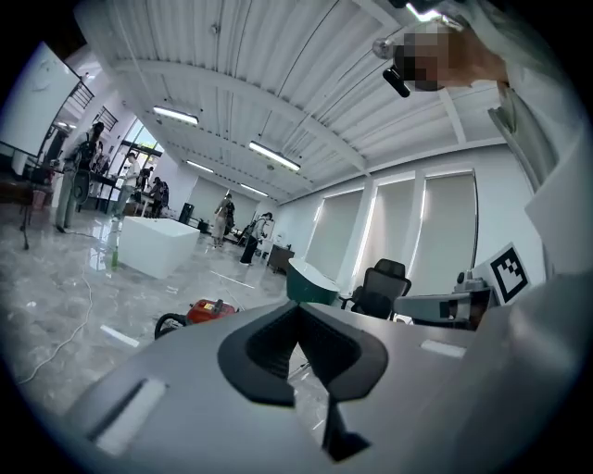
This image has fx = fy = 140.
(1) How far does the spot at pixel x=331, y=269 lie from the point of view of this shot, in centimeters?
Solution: Roughly 290.3 centimeters
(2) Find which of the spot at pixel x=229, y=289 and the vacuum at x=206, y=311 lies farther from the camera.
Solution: The spot at pixel x=229, y=289
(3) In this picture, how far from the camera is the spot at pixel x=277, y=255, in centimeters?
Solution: Roughly 421.7 centimeters
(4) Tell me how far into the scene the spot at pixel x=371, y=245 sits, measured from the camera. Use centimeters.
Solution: Roughly 223.3 centimeters
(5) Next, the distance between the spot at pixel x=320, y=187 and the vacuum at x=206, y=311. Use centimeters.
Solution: Roughly 384.1 centimeters
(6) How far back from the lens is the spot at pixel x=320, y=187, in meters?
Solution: Roughly 3.842 meters
